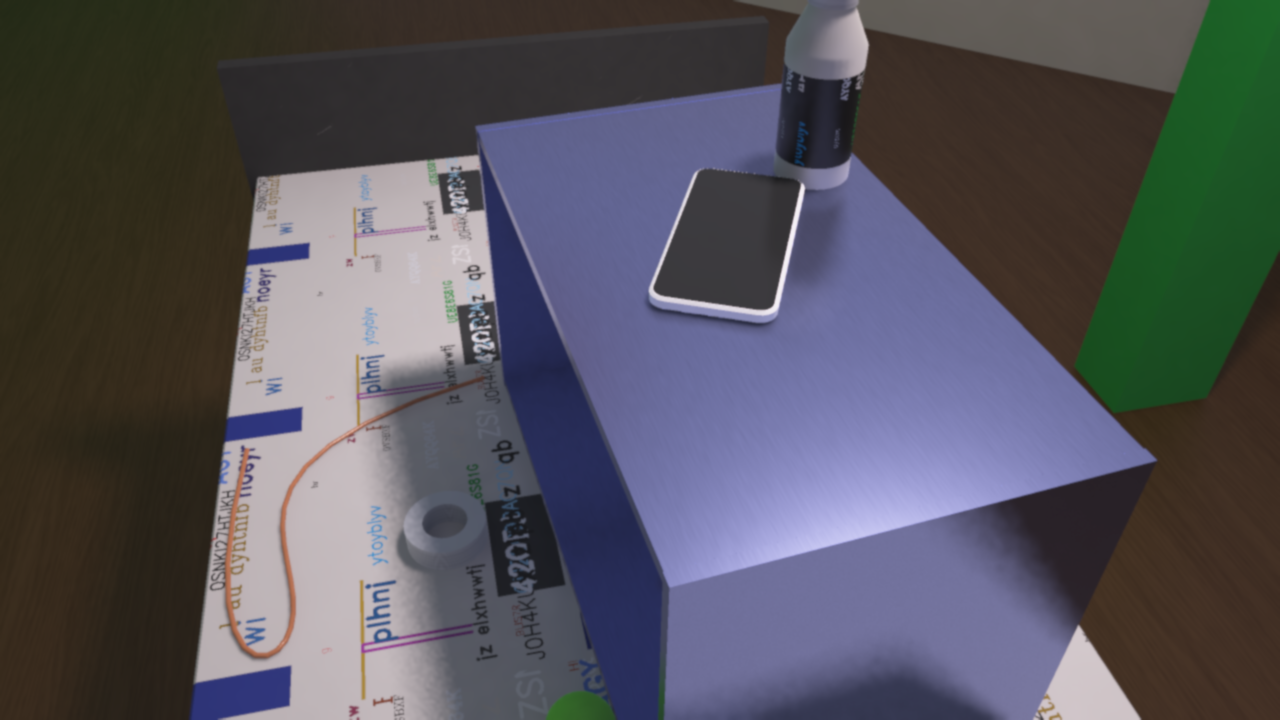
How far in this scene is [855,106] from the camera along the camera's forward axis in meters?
0.623

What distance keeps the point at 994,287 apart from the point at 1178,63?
1254mm

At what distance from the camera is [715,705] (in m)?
0.480

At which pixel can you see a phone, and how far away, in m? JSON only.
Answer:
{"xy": [729, 246], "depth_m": 0.585}

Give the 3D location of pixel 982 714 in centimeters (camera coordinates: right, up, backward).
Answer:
(19.7, -20.4, -58.1)

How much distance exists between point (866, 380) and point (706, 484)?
0.361 feet

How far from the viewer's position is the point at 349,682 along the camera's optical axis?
643 millimetres

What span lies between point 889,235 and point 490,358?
40.3 cm

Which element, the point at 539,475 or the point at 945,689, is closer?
the point at 945,689

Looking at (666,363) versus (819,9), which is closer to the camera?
(666,363)

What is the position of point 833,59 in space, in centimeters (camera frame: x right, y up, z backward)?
(11.4, 17.6, -59.4)

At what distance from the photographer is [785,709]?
1.654ft

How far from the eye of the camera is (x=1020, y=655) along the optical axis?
54.9 cm

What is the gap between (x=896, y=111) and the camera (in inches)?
112.74

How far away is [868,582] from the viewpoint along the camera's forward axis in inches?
17.87

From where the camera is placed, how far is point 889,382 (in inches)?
19.96

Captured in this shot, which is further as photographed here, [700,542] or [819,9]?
[819,9]

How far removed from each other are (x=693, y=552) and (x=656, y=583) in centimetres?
27.9
